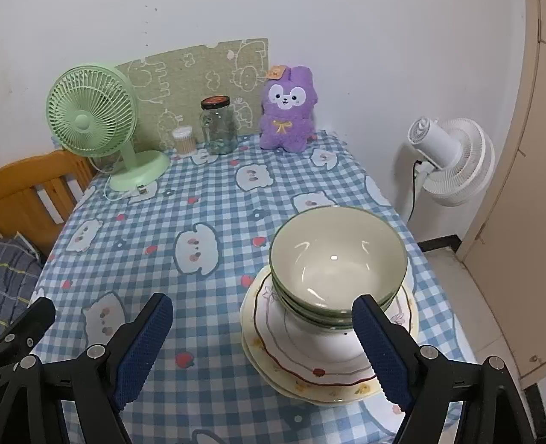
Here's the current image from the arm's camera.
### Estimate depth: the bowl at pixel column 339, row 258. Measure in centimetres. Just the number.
27.1

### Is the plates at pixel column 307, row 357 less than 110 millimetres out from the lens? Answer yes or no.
no

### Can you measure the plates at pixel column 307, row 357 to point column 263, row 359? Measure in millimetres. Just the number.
49

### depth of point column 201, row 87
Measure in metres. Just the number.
0.609

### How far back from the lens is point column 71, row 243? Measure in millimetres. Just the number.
430

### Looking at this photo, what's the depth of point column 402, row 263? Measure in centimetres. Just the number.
21.5

